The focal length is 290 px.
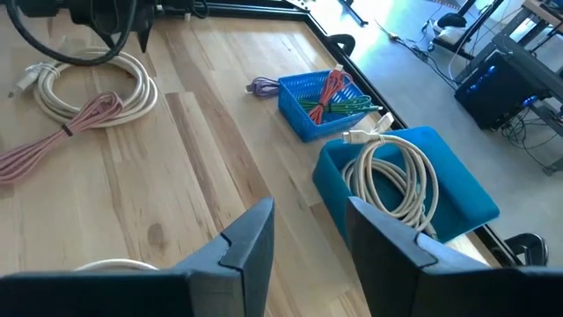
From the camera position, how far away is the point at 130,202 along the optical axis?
32.6 centimetres

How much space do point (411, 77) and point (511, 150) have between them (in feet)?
3.435

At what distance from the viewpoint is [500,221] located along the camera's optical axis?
6.005 feet

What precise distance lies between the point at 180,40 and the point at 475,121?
278.1cm

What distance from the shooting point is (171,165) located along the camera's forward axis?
0.372 metres

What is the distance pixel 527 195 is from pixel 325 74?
2.341m

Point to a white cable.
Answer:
(392, 176)

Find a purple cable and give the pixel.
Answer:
(262, 86)

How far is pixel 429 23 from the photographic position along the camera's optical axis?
11.342 feet

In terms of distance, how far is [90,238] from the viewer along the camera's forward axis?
29.2 centimetres

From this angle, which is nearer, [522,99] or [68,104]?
[68,104]

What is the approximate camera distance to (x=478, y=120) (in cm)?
255.4

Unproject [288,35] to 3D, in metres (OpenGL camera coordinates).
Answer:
(0.004, 0.288, -0.674)

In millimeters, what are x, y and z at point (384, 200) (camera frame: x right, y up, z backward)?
(156, -68, -458)

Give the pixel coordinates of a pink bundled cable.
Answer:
(58, 136)

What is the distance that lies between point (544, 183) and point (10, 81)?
10.074 ft

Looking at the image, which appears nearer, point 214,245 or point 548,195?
point 214,245

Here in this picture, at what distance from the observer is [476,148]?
7.471 feet

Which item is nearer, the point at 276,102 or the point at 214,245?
the point at 214,245

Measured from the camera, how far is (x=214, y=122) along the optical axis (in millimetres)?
440
